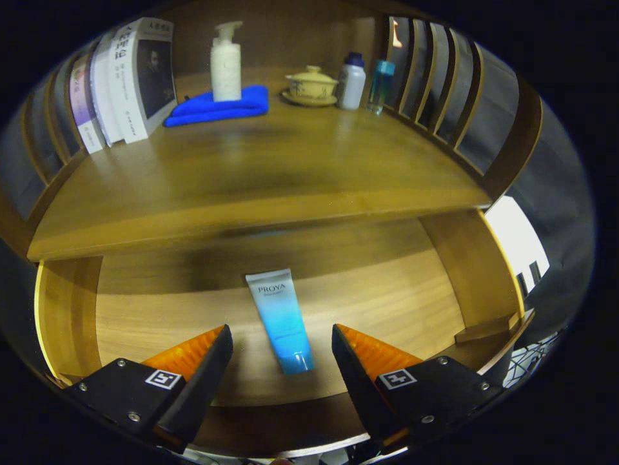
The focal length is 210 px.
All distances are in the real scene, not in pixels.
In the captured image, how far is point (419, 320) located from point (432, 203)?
0.507ft

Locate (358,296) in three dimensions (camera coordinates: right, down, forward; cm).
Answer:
(5.6, 7.9, 21.9)

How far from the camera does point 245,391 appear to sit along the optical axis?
13.8cm

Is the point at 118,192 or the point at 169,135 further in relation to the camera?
the point at 169,135

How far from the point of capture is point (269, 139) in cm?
19.0

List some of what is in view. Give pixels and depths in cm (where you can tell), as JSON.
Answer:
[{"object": "folded blue cloth", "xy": [218, 107], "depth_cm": 20.6}, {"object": "white pump bottle", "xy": [225, 62]}, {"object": "teal bottle", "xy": [380, 84]}, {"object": "countertop", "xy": [250, 174], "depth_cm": 15.2}, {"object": "lidded yellow cup", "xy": [311, 84], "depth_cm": 22.8}]

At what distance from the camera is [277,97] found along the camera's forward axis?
29.7cm

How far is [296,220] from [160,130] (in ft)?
0.81

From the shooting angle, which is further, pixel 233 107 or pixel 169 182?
pixel 233 107

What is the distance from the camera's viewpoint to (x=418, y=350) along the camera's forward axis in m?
0.18

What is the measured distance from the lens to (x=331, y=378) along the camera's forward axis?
159 mm

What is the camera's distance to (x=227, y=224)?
0.12 m

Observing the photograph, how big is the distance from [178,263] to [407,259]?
28.2cm

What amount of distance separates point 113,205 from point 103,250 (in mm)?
48

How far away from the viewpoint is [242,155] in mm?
167

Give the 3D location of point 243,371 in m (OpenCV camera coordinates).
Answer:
(-0.058, 0.152, 0.151)

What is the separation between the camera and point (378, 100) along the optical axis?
30.0cm

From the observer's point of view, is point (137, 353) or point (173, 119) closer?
point (137, 353)
